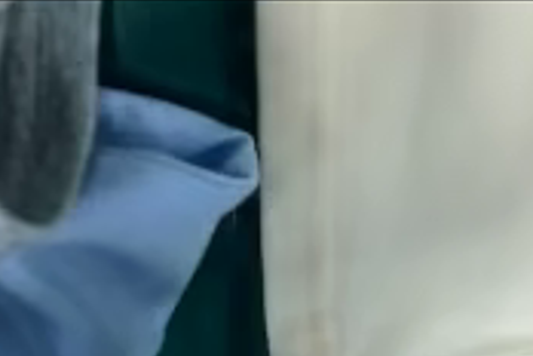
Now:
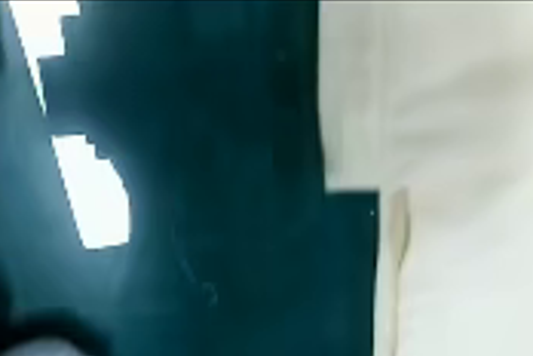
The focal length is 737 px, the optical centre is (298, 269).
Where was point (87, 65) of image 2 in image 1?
out of view
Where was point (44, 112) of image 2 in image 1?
out of view
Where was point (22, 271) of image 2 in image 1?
out of view
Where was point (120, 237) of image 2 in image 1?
out of view
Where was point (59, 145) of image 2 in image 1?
out of view
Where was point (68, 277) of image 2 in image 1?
out of view
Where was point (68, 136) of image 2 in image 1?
out of view
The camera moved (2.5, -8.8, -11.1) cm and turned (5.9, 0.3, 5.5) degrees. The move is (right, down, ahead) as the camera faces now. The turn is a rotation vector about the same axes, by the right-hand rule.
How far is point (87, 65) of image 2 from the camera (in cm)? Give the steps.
In image 1: out of view, so can't triangulate
Depth ≈ 21.5 cm
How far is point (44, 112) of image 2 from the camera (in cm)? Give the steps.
In image 1: out of view, so can't triangulate
Depth ≈ 21.9 cm
